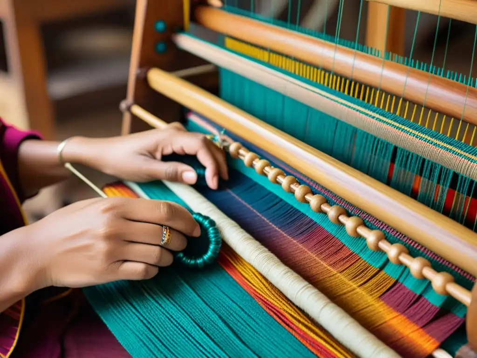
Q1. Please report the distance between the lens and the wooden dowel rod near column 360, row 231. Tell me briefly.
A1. Roughly 89.8 cm from the viewpoint.

